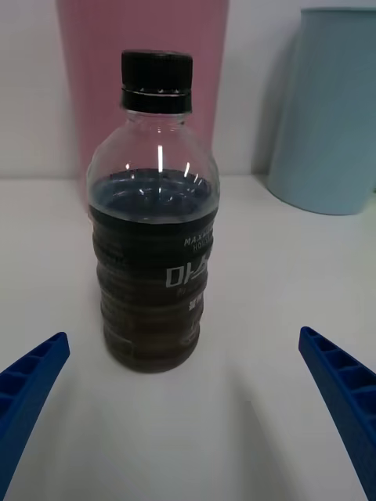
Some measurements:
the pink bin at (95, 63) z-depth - 24.8cm
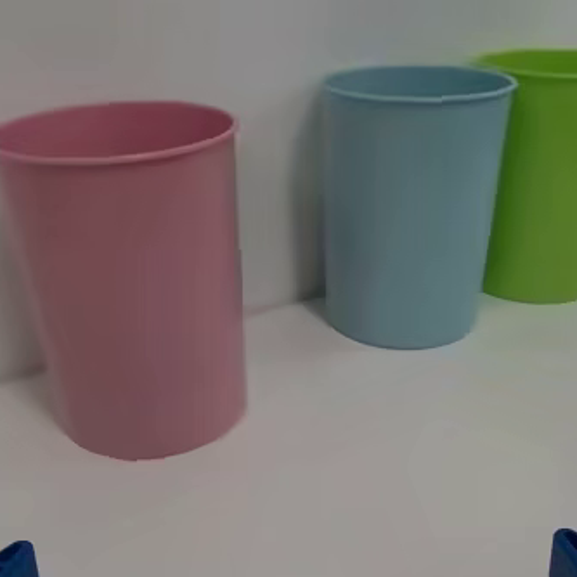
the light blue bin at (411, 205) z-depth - 54.9cm
